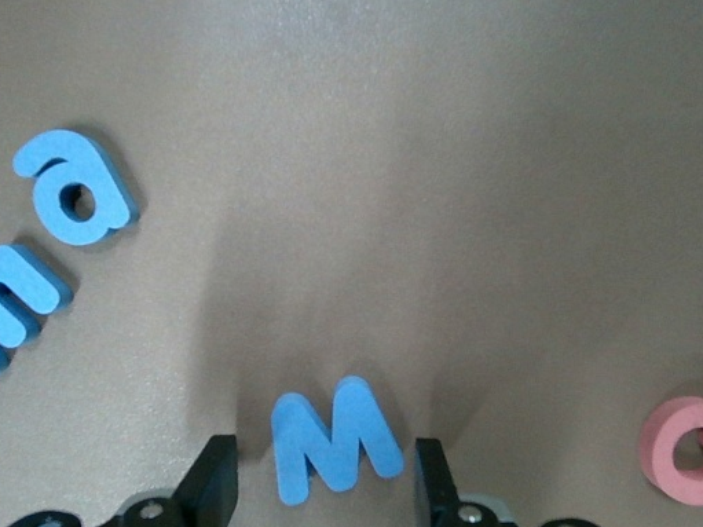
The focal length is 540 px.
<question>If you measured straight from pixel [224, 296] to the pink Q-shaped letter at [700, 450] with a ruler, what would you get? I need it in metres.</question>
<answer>0.159 metres</answer>
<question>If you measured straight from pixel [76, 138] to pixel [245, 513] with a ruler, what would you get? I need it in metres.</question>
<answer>0.122 metres</answer>
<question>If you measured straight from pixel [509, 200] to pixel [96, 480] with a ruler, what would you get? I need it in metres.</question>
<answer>0.153 metres</answer>
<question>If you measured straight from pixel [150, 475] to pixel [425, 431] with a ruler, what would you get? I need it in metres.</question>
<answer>0.086 metres</answer>
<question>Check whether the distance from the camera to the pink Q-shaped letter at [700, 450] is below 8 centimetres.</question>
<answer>no</answer>
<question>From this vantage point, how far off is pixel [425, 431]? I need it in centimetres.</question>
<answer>16.5 centimetres</answer>
